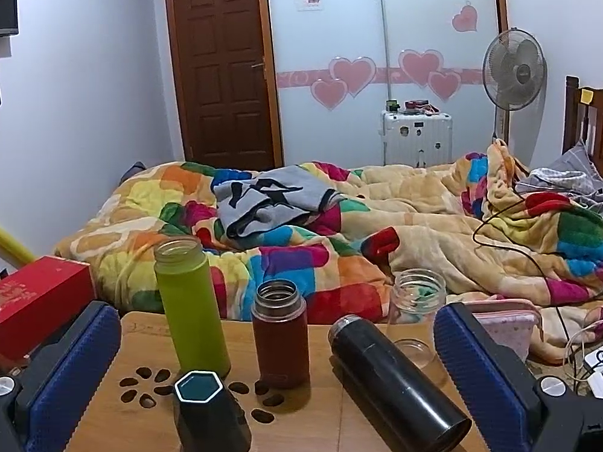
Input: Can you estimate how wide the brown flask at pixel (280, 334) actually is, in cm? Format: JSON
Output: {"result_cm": 5.9}
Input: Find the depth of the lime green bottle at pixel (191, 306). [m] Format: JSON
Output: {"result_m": 0.390}
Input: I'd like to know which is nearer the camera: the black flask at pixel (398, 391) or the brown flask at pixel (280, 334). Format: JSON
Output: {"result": "black flask"}
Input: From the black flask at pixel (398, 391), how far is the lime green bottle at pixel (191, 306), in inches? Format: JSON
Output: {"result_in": 9.3}
